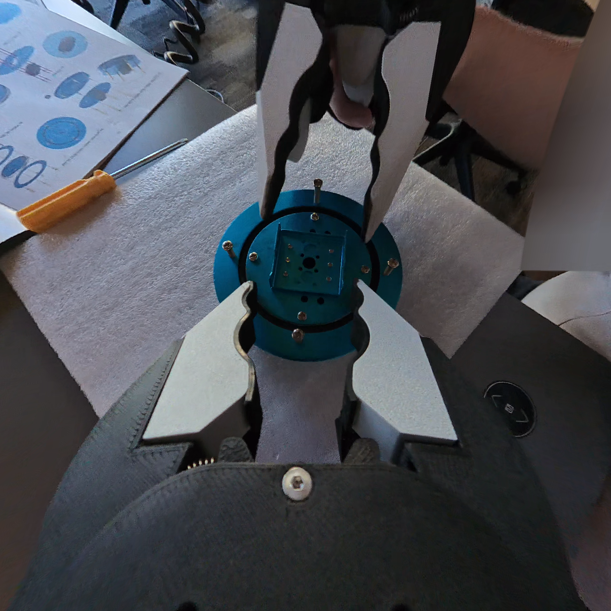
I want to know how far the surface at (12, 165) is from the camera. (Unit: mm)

Roughly 216mm.

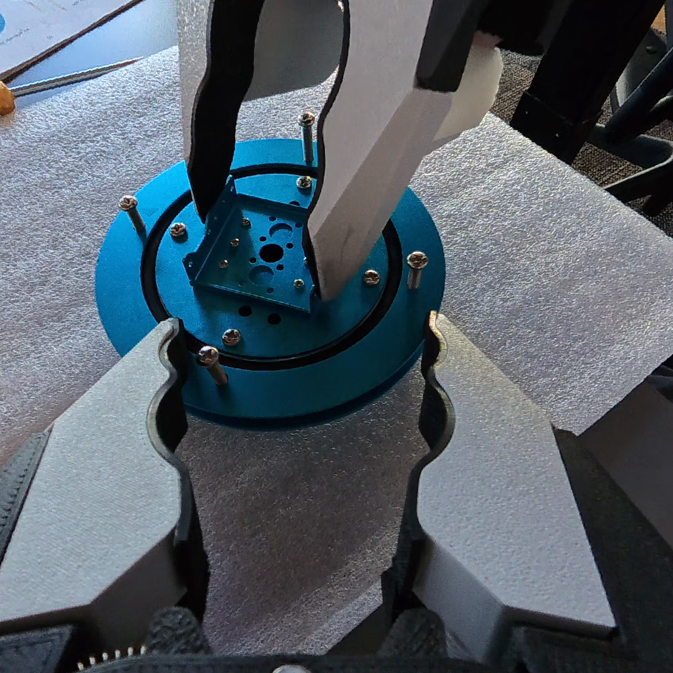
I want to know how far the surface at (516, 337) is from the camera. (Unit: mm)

Roughly 187mm.

